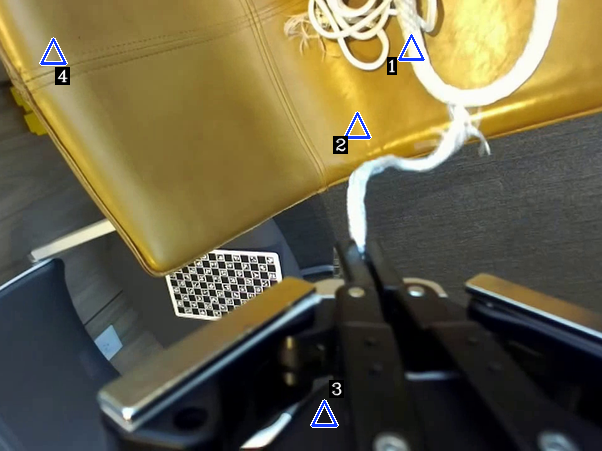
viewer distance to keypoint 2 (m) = 0.532
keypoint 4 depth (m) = 0.337
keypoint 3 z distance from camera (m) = 0.084
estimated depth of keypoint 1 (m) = 0.476
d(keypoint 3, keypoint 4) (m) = 0.356
